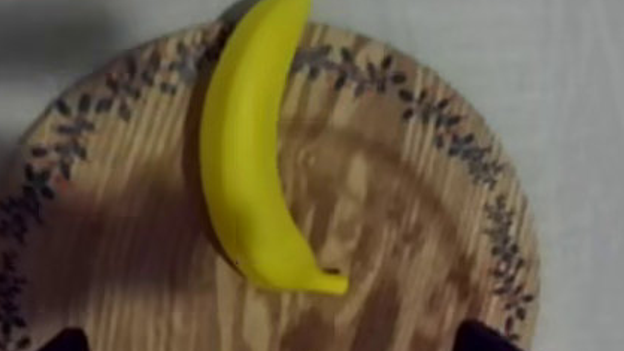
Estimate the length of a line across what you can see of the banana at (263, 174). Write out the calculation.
Real size ~ 15.9 cm
Endpoints: (239, 0), (279, 288)
Apparent size = sqrt((279 - 239)**2 + (288 - 0)**2) = 291 px
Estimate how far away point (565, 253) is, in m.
0.36
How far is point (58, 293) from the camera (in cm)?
29.2
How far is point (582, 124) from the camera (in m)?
0.36
